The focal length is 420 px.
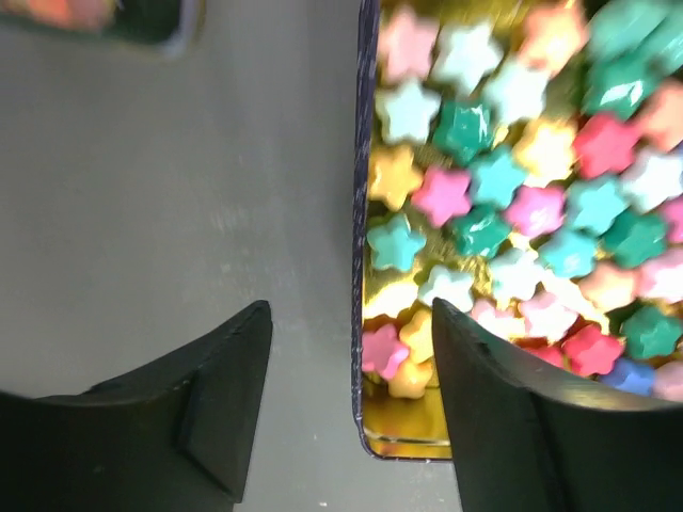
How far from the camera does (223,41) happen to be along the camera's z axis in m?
0.170

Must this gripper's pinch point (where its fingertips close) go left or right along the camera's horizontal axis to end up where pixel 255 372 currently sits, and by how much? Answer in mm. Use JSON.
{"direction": "left", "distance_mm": 28}

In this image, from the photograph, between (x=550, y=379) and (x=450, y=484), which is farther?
(x=450, y=484)

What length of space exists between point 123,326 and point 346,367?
11.7cm

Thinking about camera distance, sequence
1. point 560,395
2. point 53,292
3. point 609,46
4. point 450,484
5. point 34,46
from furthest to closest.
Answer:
point 450,484 > point 53,292 > point 34,46 > point 609,46 > point 560,395

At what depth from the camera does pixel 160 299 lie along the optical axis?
20.8 centimetres

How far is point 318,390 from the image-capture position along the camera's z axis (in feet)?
0.720

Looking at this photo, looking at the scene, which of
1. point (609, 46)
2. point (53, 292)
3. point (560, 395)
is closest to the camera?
point (560, 395)

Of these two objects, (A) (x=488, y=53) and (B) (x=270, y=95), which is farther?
(B) (x=270, y=95)

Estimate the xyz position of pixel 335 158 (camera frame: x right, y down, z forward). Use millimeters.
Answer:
(-5, -43, 182)

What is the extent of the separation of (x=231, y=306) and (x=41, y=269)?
0.321ft

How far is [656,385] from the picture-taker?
18.1cm

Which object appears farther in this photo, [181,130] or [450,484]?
[450,484]

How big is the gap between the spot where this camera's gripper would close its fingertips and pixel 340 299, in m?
0.053

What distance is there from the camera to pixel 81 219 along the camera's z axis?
0.197 metres

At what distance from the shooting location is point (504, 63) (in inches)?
6.04

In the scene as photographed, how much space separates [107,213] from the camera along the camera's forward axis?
0.196 metres

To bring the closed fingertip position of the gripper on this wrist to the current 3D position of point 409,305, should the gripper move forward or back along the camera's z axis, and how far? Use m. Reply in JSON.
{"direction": "forward", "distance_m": 0.039}

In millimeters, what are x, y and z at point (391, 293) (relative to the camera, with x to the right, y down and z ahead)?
(20, 17, 186)

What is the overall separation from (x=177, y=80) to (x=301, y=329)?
126mm

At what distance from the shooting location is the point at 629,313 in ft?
0.596

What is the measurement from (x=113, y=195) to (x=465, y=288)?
0.166 m

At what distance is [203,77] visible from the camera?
17.4cm

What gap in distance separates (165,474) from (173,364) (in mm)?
26

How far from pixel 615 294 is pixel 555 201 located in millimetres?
49

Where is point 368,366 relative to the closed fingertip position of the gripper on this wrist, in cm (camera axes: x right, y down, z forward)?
(0.9, 3.2, 4.4)

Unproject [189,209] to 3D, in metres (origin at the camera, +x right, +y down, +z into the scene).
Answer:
(-0.073, -0.022, 0.193)
